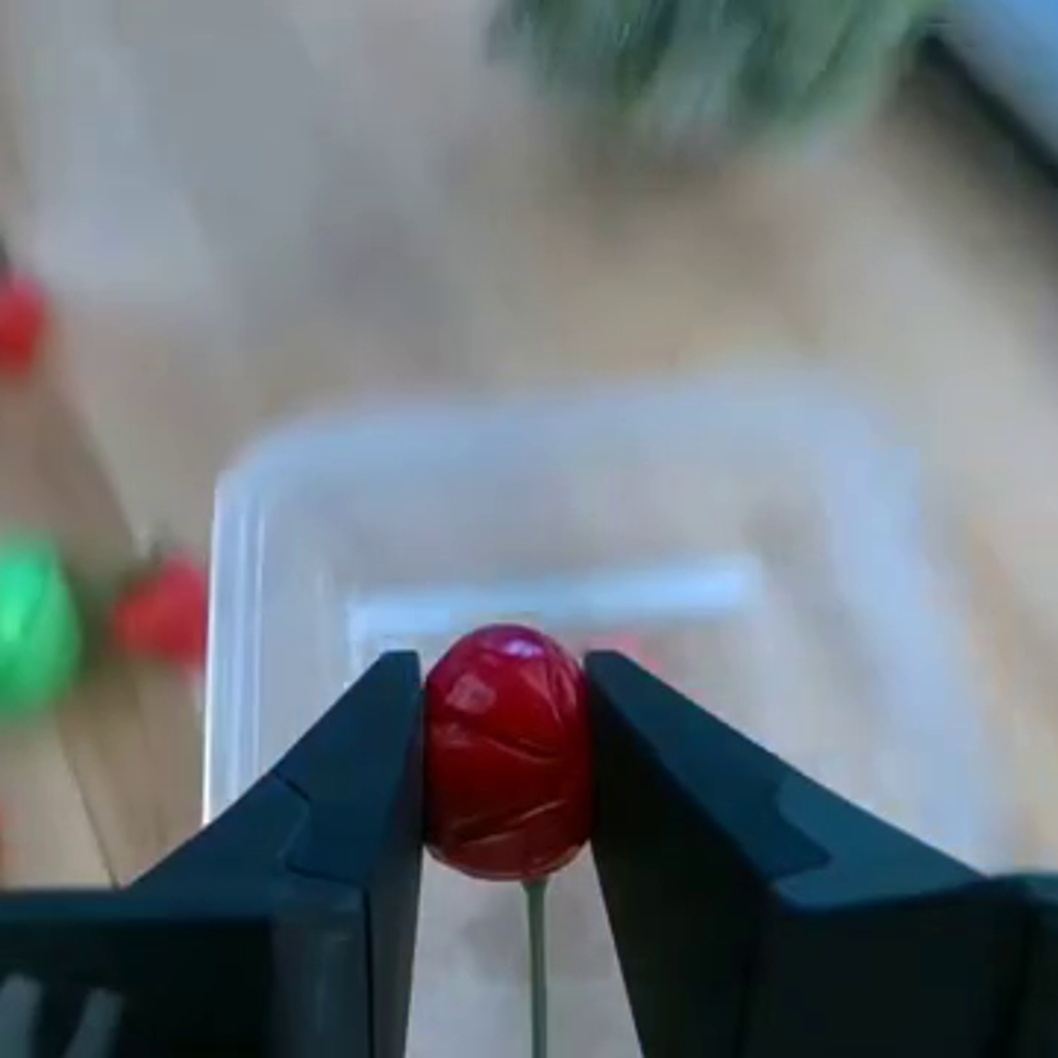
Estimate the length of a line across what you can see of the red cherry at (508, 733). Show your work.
Physical span ~ 2.6 cm
Opposite edges: (508, 627), (508, 880)
Span in the image = 880 - 627 = 253 px
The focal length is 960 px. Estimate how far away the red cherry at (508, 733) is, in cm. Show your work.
Distance = focal length * physical span / span in the image = 960 * 2.6 / 253 = 9.9 cm
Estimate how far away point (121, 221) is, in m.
0.358
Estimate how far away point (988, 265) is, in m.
0.312
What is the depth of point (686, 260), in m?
0.325
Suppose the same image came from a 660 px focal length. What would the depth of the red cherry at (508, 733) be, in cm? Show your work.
Distance = focal length * physical span / span in the image = 660 * 2.6 / 253 = 6.8 cm
